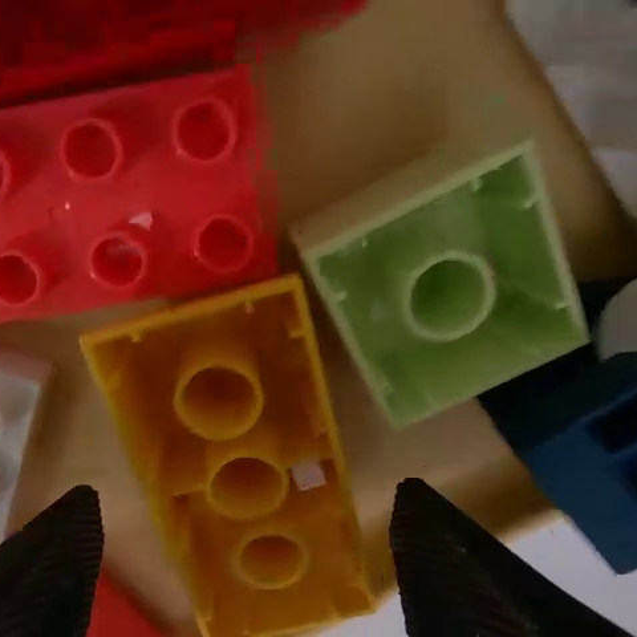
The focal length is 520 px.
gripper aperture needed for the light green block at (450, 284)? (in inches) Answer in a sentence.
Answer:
The real width of the light green block at (450, 284) is roughly 1.3 inches.
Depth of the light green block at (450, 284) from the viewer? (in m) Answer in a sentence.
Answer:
The range from the camera to the light green block at (450, 284) is 0.079 metres.
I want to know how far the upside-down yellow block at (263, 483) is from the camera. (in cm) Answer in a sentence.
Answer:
The upside-down yellow block at (263, 483) lies at roughly 8.9 centimetres from the camera.
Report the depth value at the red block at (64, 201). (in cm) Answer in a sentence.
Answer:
Measured from the camera, the red block at (64, 201) is 7.8 centimetres away.
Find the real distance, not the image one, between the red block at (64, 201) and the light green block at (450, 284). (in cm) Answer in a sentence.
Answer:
distance from the red block at (64, 201) to the light green block at (450, 284) is roughly 6.0 centimetres
